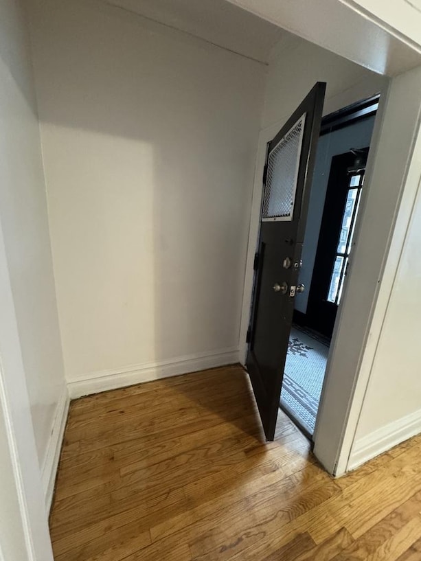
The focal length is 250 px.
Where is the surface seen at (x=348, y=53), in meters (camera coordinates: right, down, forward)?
(0.51, -0.83, 0.93)

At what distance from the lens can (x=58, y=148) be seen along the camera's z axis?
1.45 m

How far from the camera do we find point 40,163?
140 centimetres

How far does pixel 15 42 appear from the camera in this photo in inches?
41.8

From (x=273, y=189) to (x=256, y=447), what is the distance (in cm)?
162

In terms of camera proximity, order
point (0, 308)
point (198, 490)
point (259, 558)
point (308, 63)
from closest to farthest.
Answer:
point (0, 308) < point (259, 558) < point (198, 490) < point (308, 63)

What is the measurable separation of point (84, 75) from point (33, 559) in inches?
82.5

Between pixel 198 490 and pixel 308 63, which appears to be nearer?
pixel 198 490

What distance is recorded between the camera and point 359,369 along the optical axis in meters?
1.21

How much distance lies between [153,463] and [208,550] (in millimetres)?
474

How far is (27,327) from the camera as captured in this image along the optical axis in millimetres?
1054

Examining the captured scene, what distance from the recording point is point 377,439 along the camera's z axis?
1455 millimetres

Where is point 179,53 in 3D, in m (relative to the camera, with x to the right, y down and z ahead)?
(-0.20, -1.44, 1.60)

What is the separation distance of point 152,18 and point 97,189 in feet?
3.42

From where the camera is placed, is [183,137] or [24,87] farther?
[183,137]

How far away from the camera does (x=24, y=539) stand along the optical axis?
0.66 meters

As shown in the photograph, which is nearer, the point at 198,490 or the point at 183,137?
the point at 198,490

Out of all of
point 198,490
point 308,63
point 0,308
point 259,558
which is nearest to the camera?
point 0,308

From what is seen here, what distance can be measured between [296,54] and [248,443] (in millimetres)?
2429

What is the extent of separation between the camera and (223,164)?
1887 millimetres

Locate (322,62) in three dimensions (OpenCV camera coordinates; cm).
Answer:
(63, -123, 143)

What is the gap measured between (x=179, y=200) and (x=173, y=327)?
3.24ft

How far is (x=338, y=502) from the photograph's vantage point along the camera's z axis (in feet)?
4.00
